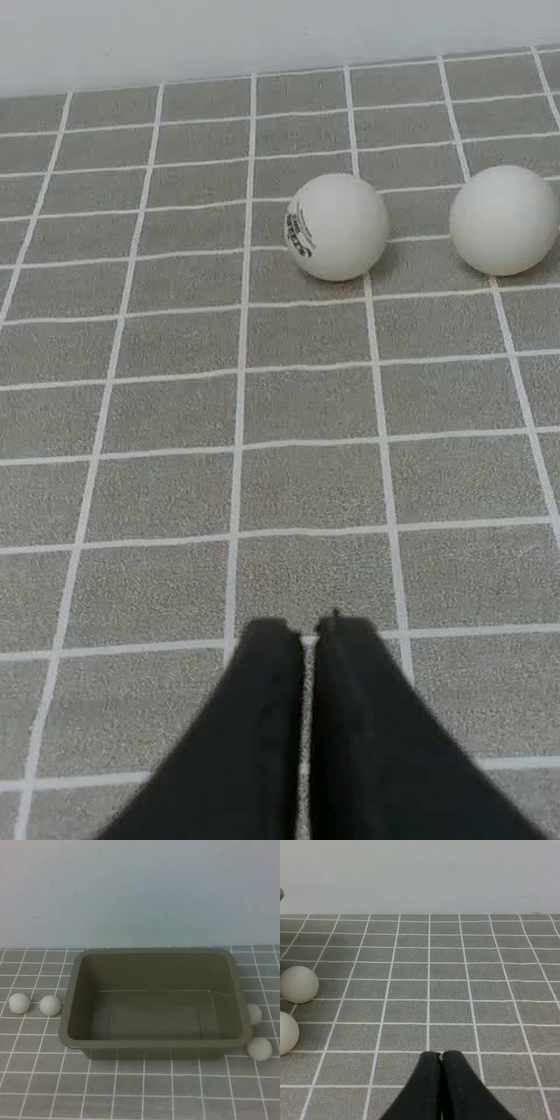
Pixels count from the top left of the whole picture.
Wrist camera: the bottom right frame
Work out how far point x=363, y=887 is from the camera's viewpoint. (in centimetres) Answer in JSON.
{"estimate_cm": 55.1}
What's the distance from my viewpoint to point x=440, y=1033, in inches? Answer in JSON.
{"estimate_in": 13.7}
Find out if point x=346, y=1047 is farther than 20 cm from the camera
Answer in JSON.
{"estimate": true}
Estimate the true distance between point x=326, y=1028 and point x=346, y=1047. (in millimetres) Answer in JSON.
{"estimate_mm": 36}
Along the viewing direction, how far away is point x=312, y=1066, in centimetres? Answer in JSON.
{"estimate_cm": 31.2}
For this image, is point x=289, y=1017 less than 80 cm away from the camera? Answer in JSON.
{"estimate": true}
